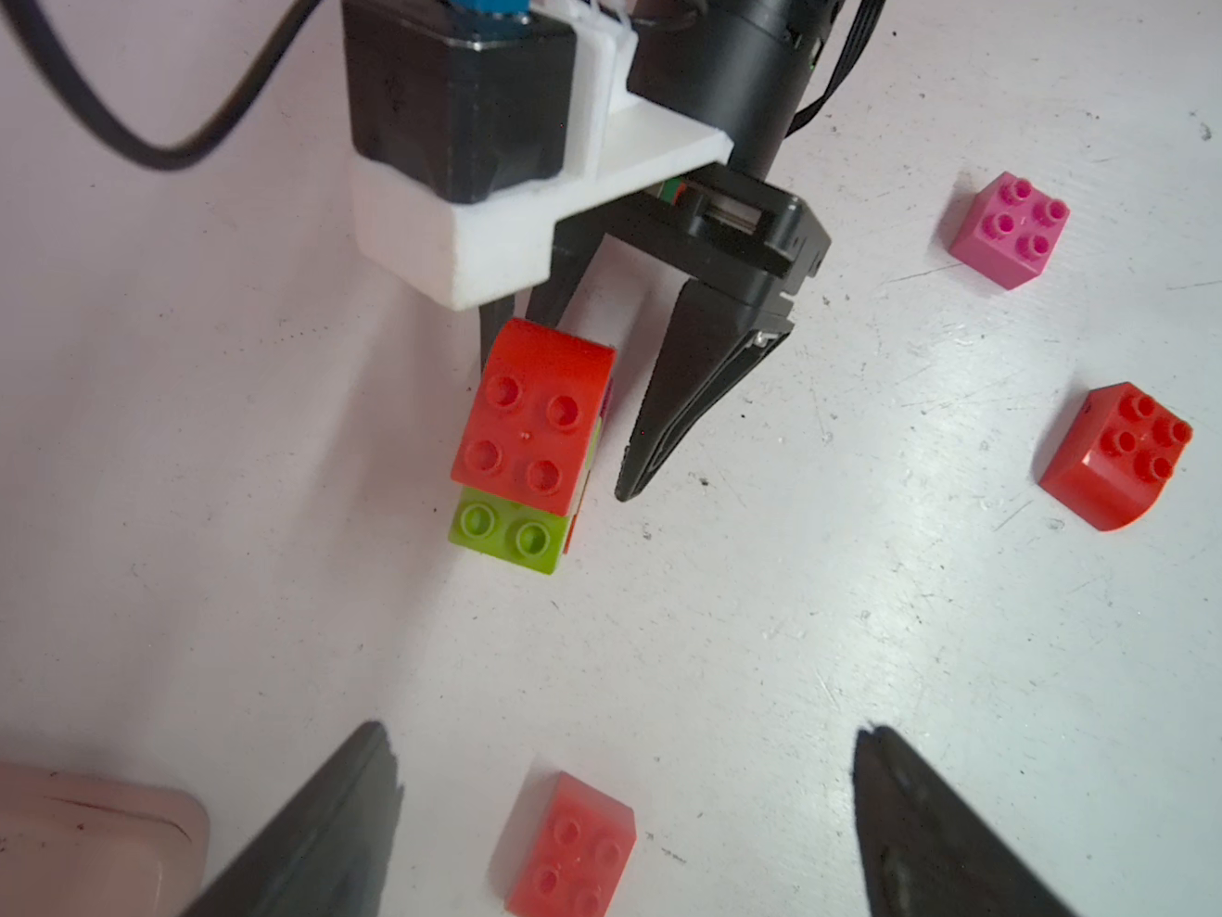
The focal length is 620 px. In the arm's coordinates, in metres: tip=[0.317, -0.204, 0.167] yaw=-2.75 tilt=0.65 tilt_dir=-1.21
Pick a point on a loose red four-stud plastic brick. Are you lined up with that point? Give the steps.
Loose red four-stud plastic brick: at (571, 859)
Going straight down, the gripper lands at: (606, 621)
Offset right in the image ≈ -0.013 m
Offset up in the image ≈ -0.074 m
Image right, in the arm's axes = (cos(yaw), sin(yaw)) = (cos(-2.75), sin(-2.75)) = (-0.924, -0.382)
Image up, in the arm's axes = (-sin(yaw), cos(yaw)) = (0.382, -0.924)
Move = offset right × image right + offset up × image up = -0.013 × (-0.924, -0.382) + (-0.074) × (0.382, -0.924) = (-0.016, 0.073) m
Target = tip + move = (0.317, -0.204) + (-0.016, 0.073) = (0.301, -0.131) m
Distance to move = √((-0.016)² + 0.073²) = 0.075 m
Lined up (within 0.02 m)? 0.075 ≥ 0.02, so no
